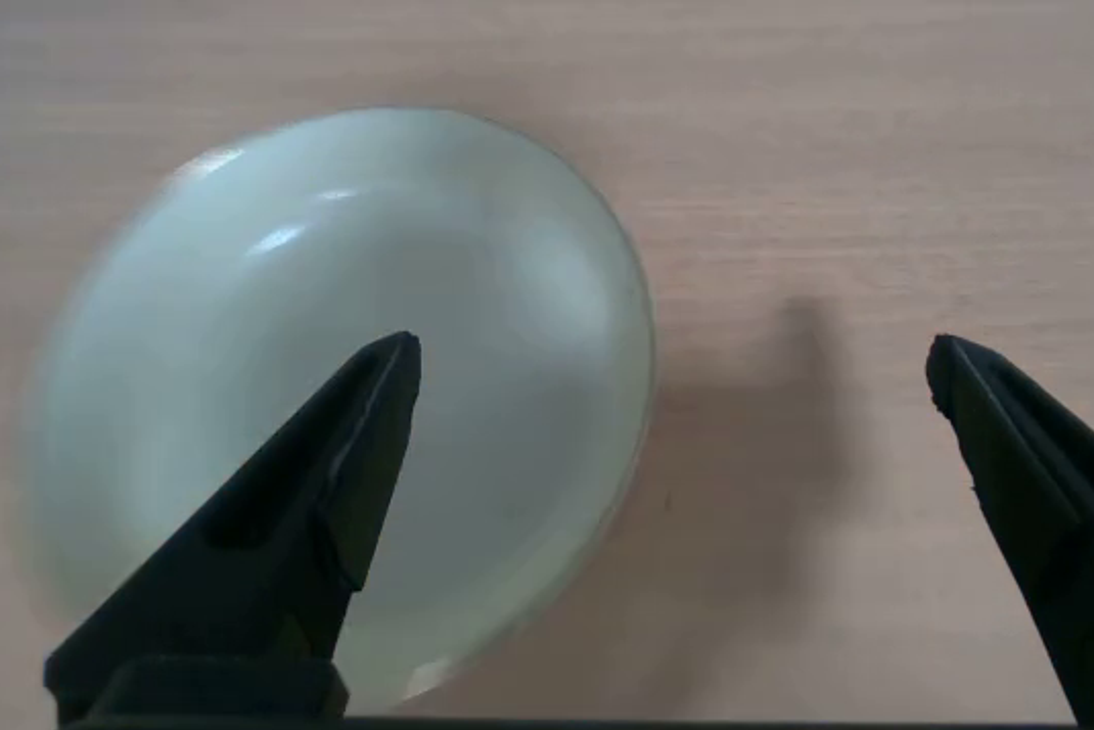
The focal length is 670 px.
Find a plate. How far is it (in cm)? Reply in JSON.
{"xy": [371, 223], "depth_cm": 19.6}
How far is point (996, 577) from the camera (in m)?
0.15
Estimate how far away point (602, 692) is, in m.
0.14
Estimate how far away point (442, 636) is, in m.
0.15
